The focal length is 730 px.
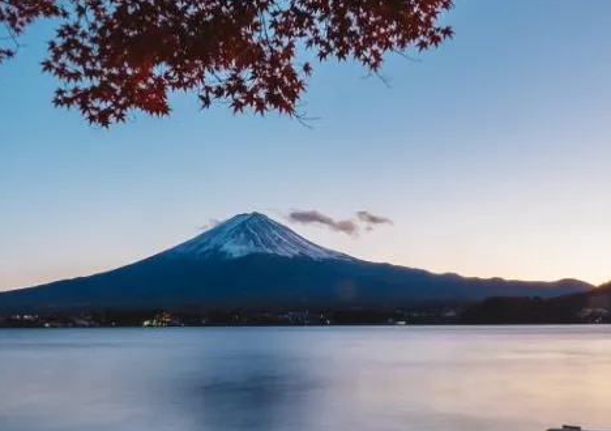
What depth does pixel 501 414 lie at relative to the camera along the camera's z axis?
2329cm

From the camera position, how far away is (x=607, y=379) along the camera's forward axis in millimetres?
37343

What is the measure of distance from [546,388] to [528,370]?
12.5 m

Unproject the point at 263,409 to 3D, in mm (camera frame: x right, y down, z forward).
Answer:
(-1493, 6804, 25514)

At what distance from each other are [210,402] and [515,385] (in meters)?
14.6

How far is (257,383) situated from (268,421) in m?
14.4

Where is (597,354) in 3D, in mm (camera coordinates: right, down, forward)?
(24917, 11873, 62392)

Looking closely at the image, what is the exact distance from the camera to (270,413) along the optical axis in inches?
959

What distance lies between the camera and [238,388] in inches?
1327

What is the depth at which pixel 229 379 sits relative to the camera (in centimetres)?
3938

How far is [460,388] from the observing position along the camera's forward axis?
32.2 metres

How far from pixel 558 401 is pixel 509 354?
1551 inches

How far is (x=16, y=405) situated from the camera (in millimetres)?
26462

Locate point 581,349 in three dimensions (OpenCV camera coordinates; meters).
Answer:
(28.05, 13.59, 74.21)

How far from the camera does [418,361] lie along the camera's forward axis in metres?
56.0

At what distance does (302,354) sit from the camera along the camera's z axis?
224 feet
